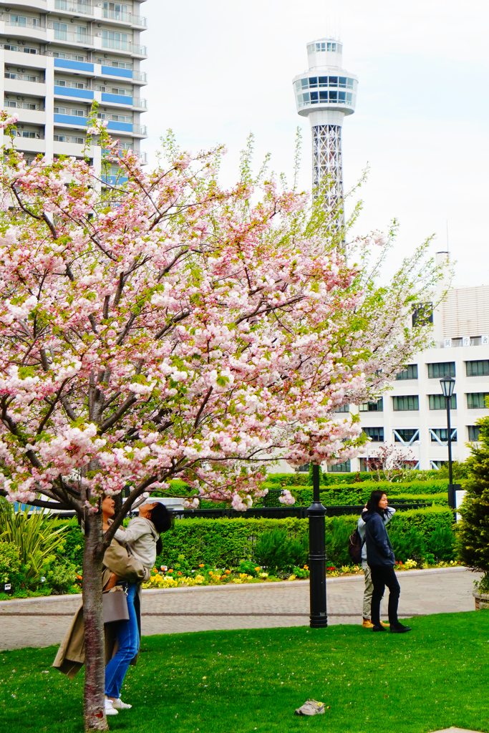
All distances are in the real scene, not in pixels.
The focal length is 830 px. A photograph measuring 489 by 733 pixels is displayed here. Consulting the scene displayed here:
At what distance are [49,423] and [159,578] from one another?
882 centimetres

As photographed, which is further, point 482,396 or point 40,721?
point 482,396

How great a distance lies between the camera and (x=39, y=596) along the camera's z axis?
1465cm

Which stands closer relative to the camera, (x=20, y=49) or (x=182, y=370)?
(x=182, y=370)

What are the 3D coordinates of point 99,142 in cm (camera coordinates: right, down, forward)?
(-149, -230, 854)

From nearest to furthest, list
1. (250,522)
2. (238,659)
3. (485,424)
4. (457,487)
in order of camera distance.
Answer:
(238,659)
(485,424)
(250,522)
(457,487)

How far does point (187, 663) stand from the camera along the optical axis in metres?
9.42

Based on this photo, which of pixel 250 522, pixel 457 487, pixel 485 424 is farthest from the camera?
pixel 457 487

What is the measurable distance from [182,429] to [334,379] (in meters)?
1.94

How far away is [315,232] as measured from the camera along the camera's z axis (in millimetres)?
17328

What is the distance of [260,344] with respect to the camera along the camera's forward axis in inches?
291

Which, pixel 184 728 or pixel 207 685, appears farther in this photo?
pixel 207 685

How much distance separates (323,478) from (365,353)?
87.3 ft

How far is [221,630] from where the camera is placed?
39.1ft

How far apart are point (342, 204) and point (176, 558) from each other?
28.5ft

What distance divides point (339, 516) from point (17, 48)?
243 feet

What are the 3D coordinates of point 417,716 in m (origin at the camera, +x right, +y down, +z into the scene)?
(1.48, 3.00, 7.13)

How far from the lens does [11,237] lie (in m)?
6.50

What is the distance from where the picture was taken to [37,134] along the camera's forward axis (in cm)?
7900

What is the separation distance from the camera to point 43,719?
24.0 ft

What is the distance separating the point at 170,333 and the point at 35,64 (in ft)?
256

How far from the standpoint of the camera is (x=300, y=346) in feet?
25.5

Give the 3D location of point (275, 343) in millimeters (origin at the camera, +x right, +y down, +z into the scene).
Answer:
(301, -220, 8133)
